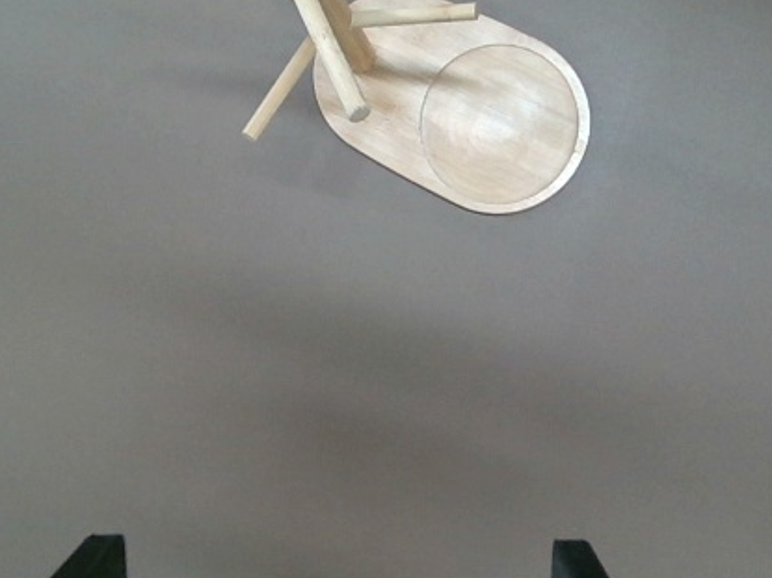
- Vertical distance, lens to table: 57.0 cm
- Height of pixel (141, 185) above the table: 0.0 cm
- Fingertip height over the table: 41.5 cm
